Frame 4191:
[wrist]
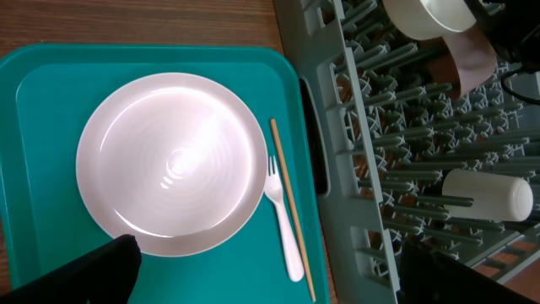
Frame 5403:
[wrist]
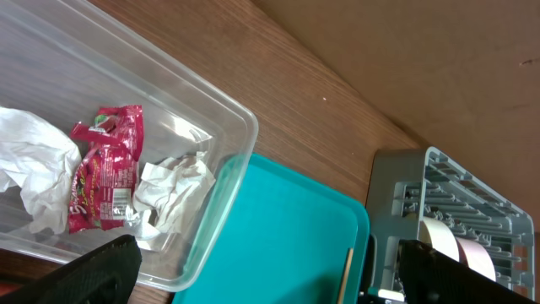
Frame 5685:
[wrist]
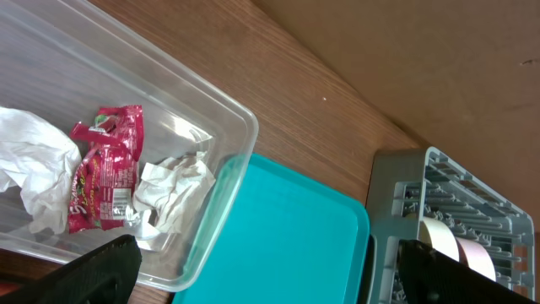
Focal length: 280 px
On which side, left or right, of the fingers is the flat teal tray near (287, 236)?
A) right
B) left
A) right
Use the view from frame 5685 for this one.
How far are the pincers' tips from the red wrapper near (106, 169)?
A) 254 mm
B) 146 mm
A) 254 mm
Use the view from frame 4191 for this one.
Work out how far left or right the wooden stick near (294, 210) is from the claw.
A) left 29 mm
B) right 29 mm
B) right 29 mm
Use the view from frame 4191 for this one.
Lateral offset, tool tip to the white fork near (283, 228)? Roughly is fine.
right 15 mm
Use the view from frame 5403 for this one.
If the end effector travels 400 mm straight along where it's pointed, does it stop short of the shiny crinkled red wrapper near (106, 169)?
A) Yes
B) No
B) No
